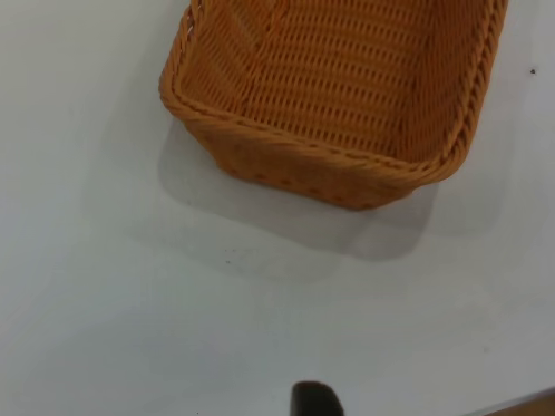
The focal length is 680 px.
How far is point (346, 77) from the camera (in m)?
0.542
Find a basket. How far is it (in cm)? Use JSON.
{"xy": [343, 103], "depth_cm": 52.8}
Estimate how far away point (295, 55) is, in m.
0.557
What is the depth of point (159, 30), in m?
0.591
